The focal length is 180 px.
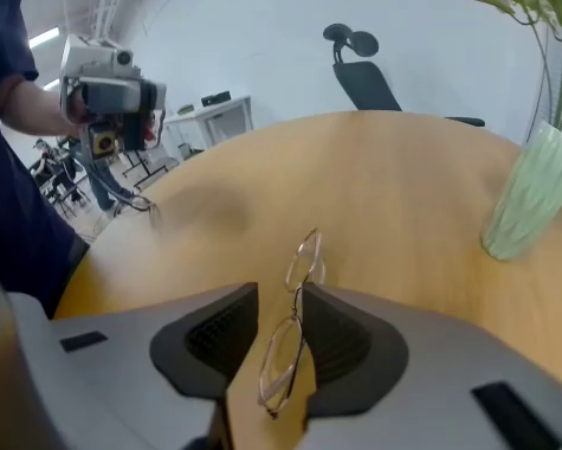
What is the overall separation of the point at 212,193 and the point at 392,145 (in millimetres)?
341

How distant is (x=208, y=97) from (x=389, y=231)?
59.55 inches

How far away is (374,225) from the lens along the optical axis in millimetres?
177

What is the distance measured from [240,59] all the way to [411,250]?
176.1 cm

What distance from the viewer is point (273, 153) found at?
342 millimetres

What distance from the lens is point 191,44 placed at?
3.849 ft

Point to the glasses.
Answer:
(288, 352)

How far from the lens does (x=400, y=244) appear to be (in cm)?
15.5

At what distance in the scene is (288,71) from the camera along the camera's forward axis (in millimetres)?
1013

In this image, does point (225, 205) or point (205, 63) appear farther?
point (205, 63)

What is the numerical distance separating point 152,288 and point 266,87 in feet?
5.13

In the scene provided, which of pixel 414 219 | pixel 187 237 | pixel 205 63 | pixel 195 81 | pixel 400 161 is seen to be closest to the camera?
pixel 414 219

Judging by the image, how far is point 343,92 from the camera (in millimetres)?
939

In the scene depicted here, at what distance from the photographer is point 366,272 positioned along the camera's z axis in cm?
14.6

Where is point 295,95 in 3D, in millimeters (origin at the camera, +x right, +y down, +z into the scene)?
(111, -967, 1128)

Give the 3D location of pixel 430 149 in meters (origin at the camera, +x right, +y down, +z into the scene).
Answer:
(0.278, -0.129, 0.256)

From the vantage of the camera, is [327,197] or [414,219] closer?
[414,219]

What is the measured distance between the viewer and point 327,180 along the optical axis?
0.808ft
